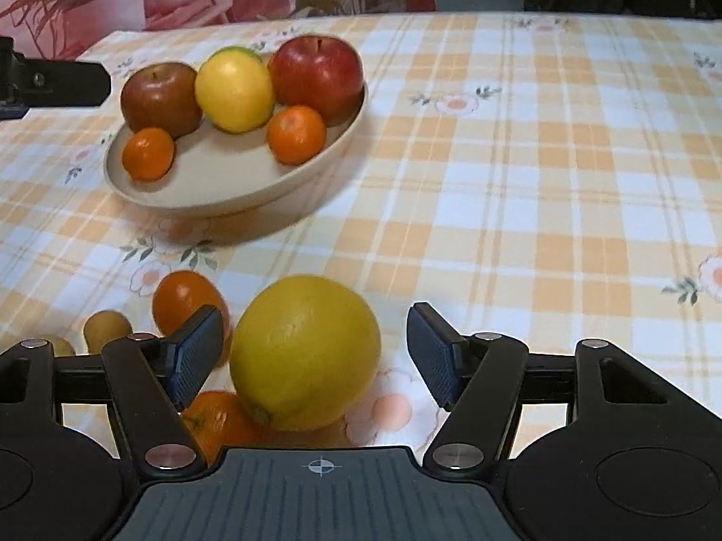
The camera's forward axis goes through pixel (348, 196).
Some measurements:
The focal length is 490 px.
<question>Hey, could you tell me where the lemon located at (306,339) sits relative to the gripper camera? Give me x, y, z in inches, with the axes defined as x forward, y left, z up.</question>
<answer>(5.9, 0.1, -1.7)</answer>
